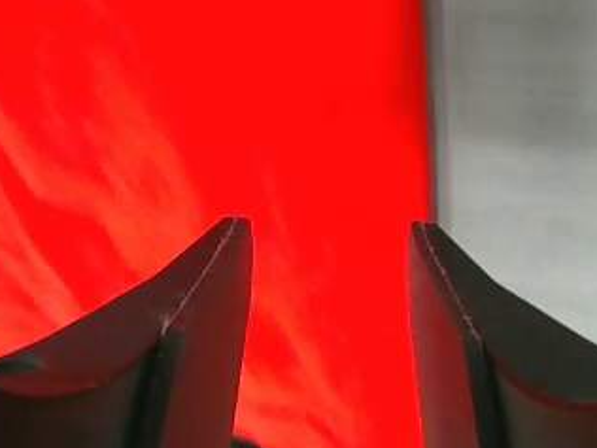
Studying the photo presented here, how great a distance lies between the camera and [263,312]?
22.8 centimetres

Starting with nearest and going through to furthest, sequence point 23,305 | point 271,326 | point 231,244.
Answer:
point 231,244 → point 271,326 → point 23,305

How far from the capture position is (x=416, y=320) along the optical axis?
13.0 centimetres

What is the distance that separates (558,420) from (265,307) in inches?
7.07

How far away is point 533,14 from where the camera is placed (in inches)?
5.83

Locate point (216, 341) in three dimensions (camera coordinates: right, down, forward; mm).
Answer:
(-12, 16, 109)

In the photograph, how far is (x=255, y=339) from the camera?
23.6cm

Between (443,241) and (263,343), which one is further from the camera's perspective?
(263,343)

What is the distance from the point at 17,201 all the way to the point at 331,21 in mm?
129

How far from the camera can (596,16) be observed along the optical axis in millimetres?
143

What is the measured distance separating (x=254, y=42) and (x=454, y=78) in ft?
0.16

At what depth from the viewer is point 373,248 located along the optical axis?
0.644ft

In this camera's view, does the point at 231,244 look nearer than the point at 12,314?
Yes

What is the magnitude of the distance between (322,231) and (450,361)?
0.11 m

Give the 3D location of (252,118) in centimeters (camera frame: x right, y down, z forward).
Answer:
(-1.2, -2.7, 18.8)

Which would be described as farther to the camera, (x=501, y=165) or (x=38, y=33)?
(x=38, y=33)

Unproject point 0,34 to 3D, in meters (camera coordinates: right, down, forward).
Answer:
(-0.083, -0.053, 0.206)

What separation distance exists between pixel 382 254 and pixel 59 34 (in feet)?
0.34

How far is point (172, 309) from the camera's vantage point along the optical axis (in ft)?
0.32

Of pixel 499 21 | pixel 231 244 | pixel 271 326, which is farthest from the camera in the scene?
pixel 271 326

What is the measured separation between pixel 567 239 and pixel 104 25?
0.421ft

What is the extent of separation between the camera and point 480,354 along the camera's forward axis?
0.265 ft

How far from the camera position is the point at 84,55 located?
0.653ft
